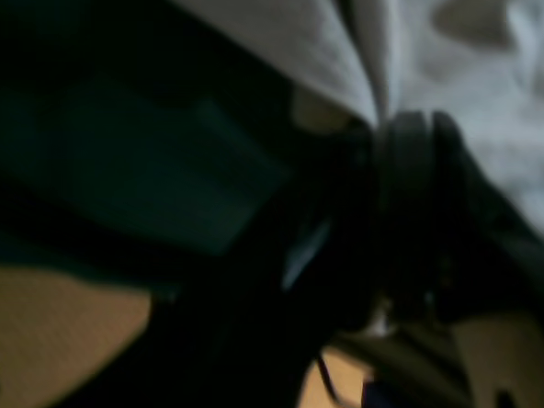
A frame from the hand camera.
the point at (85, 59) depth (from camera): 16 cm
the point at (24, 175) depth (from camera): 16 cm
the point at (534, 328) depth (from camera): 6 cm
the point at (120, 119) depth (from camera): 17 cm
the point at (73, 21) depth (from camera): 16 cm
